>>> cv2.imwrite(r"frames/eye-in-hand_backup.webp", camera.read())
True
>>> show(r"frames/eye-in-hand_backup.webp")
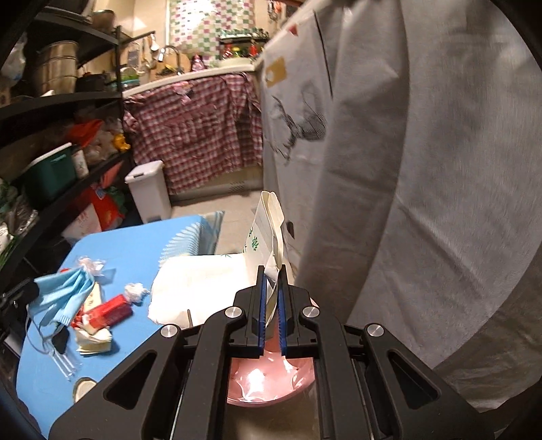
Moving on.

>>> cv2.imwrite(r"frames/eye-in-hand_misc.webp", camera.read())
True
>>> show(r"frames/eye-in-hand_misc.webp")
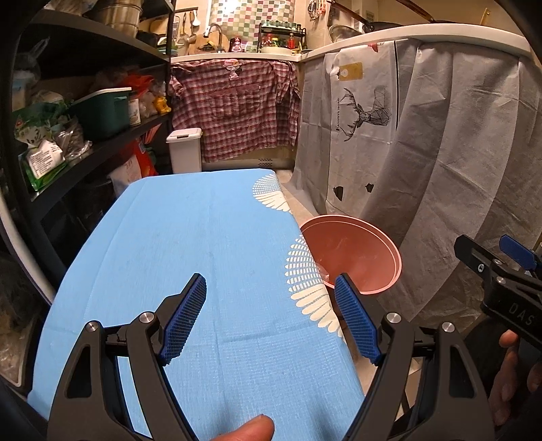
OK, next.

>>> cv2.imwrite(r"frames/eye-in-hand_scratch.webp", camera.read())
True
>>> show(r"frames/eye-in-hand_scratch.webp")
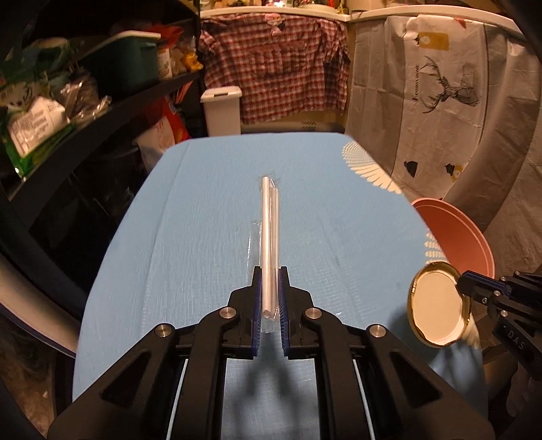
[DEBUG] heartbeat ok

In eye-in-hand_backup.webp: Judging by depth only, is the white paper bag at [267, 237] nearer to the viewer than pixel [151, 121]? yes
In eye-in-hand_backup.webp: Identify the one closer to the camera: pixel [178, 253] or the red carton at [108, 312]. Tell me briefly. the red carton at [108, 312]
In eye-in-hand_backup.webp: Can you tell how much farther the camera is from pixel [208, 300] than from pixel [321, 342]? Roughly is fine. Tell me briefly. 77 mm behind.
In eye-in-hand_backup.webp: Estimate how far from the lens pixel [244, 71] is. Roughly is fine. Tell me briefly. Looks like 953 mm.
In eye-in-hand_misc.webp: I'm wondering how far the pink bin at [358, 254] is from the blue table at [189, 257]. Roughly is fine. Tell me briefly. That's roughly 429 mm.
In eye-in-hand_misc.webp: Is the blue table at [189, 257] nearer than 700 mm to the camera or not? yes
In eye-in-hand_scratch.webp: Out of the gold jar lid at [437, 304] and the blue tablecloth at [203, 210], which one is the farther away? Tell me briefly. Probably the blue tablecloth.
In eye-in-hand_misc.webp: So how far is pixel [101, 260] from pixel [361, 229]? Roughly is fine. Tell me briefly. It comes to 598 mm.
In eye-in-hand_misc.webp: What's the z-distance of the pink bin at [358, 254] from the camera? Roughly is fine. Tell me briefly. That's 531 mm.
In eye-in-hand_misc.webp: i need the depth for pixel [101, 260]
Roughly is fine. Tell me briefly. Approximately 291 mm.
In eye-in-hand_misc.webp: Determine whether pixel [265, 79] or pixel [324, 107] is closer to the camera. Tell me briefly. Pixel [324, 107] is the nearer one.
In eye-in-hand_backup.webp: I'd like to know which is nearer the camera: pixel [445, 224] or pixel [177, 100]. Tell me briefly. Pixel [445, 224] is in front.
